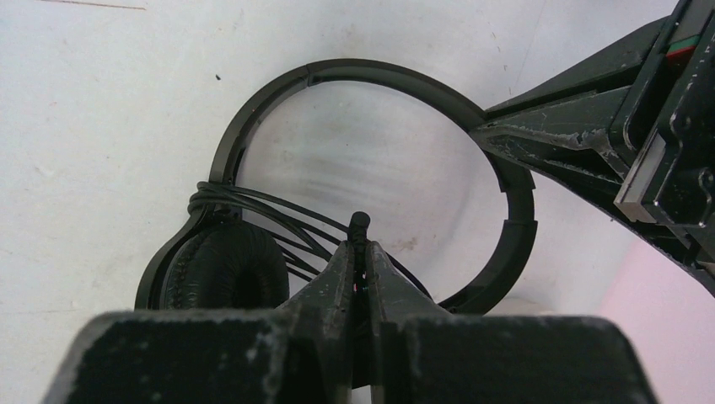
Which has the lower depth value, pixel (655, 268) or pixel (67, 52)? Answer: Pixel (67, 52).
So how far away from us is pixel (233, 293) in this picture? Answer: Approximately 15.2 cm.
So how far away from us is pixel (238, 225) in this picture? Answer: Approximately 16.2 cm.
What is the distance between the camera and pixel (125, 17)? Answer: Approximately 14.1 cm.
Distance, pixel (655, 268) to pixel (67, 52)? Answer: Approximately 65.5 cm.
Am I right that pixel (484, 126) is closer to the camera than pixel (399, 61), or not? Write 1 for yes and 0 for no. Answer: 1
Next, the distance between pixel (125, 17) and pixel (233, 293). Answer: Approximately 11.9 cm.
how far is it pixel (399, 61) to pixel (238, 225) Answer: Approximately 13.2 cm.
